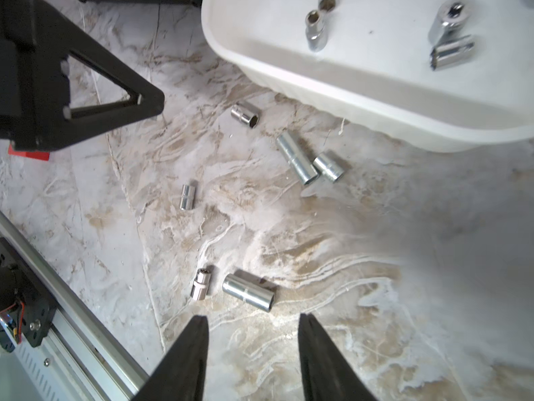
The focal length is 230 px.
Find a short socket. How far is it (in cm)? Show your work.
Pixel: (453, 14)
Edges: (437, 13), (460, 29)
Size in pixels = √((460 - 437)² + (29 - 13)²) = 28 px
True size ≈ 1.8 cm
Depth = focal length · true size / size in pixels = 230 · 1.8 / 28 = 14.8 cm
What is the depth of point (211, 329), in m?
0.232
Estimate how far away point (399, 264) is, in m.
0.174
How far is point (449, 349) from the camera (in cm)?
15.8
